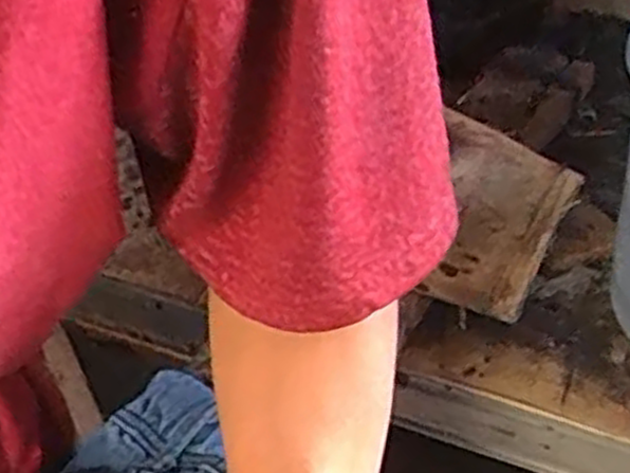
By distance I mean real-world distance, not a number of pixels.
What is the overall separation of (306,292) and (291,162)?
0.05 metres

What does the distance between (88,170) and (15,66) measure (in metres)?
0.04

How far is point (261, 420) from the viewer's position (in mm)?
331

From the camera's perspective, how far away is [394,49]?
0.27 metres

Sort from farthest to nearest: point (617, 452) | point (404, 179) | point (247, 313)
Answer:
point (617, 452) > point (247, 313) > point (404, 179)

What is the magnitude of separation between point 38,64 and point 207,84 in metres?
0.05

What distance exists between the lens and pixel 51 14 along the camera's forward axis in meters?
0.22

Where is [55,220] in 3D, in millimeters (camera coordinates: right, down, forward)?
(-78, -4, 268)

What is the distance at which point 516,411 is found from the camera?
0.50 metres

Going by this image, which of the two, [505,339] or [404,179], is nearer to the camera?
[404,179]

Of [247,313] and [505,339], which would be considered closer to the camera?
[247,313]

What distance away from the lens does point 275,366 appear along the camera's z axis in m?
0.33

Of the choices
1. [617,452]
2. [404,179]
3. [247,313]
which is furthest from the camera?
[617,452]

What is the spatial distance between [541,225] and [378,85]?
27.4 centimetres

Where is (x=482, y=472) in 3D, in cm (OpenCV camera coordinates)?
(26.9, 38.0, 128.4)

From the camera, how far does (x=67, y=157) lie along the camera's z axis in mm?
252

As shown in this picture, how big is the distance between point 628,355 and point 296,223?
0.30 metres

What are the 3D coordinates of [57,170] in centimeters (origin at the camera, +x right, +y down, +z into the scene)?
(-7.2, -1.8, 25.3)

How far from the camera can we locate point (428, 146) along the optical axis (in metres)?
0.30

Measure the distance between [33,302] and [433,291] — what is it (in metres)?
0.26

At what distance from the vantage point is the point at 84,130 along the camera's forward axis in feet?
0.82

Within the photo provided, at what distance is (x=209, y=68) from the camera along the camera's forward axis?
0.25 meters
